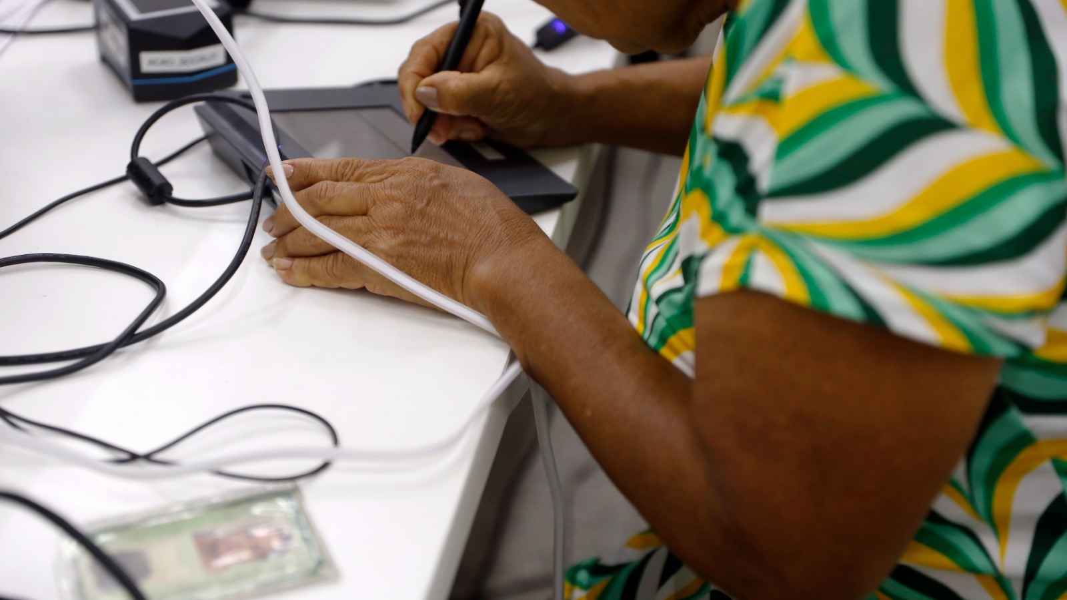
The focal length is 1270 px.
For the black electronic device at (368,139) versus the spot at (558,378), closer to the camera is the spot at (558,378).
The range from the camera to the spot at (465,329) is 634 millimeters.
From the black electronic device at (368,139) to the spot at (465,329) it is 176 millimeters.
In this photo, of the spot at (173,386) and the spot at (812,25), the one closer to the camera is the spot at (812,25).
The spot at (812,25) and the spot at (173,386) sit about 323 millimeters from each other.
